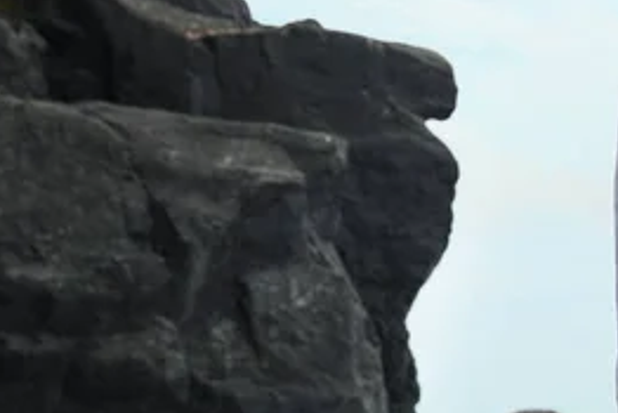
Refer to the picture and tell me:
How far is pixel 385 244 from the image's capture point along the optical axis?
1629cm

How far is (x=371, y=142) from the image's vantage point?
15.8m

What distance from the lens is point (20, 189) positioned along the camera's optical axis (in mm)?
11334

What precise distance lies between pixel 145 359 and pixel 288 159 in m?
2.23

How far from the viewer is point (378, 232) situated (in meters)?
16.3

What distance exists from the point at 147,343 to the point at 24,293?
963 mm

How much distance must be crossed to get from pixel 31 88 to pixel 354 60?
11.3 feet

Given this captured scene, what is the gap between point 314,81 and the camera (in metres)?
15.0

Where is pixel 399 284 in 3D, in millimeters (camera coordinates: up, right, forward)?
(-829, 968, 16533)

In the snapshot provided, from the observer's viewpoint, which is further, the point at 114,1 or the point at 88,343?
the point at 114,1

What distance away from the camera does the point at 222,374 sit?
1181 cm

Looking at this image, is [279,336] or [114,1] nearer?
[279,336]

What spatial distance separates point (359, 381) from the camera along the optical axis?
12.4m

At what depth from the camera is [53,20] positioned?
14447 millimetres

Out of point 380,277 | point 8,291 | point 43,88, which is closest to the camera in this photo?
point 8,291

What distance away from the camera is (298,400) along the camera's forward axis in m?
12.0

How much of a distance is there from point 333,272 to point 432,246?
12.8 feet

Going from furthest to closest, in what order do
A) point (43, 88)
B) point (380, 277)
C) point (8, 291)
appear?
1. point (380, 277)
2. point (43, 88)
3. point (8, 291)

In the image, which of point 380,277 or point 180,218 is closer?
point 180,218

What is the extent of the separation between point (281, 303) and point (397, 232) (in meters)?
4.23

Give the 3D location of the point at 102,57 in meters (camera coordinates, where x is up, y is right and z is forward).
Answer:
(1.37, -1.88, 14.35)

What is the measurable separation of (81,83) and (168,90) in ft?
2.66

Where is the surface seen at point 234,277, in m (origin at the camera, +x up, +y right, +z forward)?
(-0.54, -0.57, 12.12)
